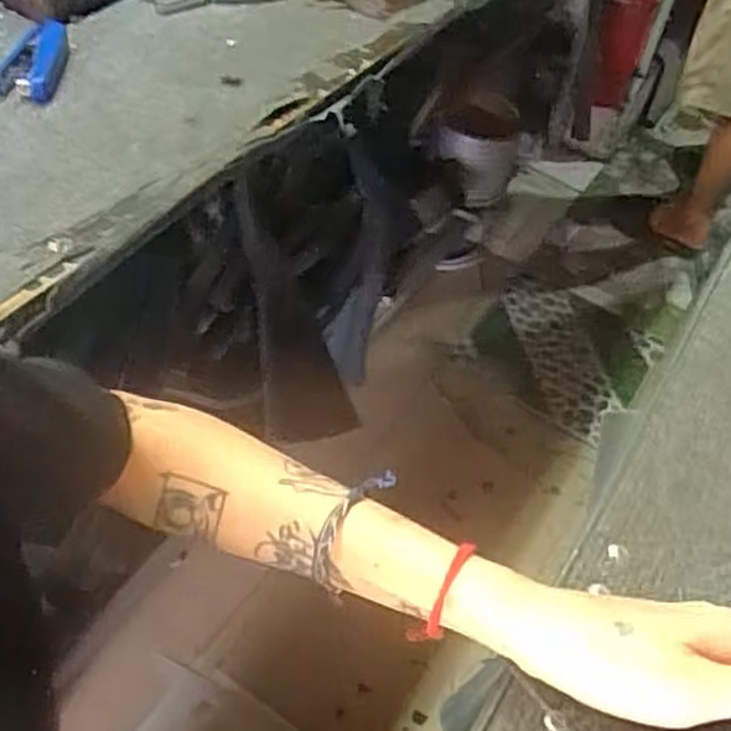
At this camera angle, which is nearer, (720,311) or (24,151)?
(720,311)

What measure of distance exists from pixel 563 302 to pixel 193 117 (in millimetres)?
1394

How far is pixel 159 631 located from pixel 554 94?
1.61m

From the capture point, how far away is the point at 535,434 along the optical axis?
173.9 cm

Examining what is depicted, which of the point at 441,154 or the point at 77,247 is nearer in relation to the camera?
the point at 77,247

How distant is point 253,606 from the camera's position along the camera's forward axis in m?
1.43

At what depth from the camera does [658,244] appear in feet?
7.18

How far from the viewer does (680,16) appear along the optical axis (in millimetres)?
2266

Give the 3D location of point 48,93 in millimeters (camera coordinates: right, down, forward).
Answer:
(-295, -255, 747)

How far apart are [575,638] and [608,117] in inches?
88.26

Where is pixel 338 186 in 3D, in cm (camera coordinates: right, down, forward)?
(-4.1, -27.9, 124.1)

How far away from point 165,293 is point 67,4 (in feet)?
1.26

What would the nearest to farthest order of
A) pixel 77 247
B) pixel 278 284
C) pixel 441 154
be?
pixel 77 247 → pixel 278 284 → pixel 441 154

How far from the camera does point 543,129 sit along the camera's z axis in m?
2.15

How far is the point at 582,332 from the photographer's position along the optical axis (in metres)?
1.94

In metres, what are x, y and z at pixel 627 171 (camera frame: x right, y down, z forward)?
(0.795, -0.589, 2.410)

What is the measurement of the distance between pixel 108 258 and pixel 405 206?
110.4 centimetres

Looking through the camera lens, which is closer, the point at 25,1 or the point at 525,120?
the point at 25,1

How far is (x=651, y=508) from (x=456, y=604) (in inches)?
5.60

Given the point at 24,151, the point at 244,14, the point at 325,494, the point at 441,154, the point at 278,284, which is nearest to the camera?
the point at 325,494

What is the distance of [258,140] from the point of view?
0.75 m

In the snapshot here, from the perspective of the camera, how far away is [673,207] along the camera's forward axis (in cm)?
215.1

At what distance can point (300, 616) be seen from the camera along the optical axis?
1430 mm
